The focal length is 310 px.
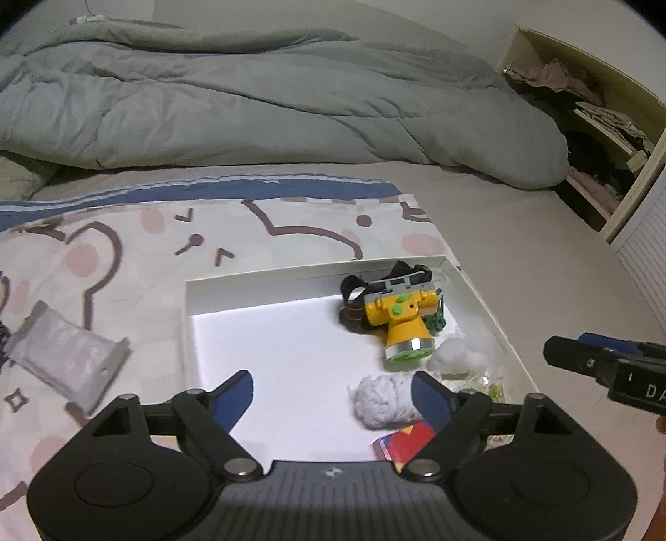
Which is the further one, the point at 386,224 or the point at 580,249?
the point at 580,249

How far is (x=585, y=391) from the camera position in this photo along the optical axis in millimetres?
367

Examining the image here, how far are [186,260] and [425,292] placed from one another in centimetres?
26.1

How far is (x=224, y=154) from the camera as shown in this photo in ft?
1.597

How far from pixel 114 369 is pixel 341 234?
1.085 ft

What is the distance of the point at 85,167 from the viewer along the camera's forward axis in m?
0.397

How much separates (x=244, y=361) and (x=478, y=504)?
0.856ft

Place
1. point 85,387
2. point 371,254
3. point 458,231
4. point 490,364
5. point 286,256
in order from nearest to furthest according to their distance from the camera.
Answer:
point 85,387, point 490,364, point 286,256, point 371,254, point 458,231

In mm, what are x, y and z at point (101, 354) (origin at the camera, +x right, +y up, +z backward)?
(-209, -46, -224)

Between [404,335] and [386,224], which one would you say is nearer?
[404,335]

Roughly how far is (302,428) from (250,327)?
114 mm

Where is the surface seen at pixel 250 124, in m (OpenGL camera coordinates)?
(-0.147, 0.326, -0.485)

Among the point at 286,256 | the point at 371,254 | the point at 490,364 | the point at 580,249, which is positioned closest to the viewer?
the point at 490,364

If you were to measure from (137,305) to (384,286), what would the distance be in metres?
0.258

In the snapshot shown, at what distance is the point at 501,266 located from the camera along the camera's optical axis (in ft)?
1.678

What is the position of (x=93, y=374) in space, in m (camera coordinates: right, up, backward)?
(-0.215, -0.063, -0.214)

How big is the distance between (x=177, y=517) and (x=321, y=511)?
27mm

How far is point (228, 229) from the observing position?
1.184ft

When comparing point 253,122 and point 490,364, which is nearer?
point 490,364

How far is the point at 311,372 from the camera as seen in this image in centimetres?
29.0

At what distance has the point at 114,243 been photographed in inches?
11.87

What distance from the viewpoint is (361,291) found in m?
0.336

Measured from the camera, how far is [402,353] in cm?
28.2
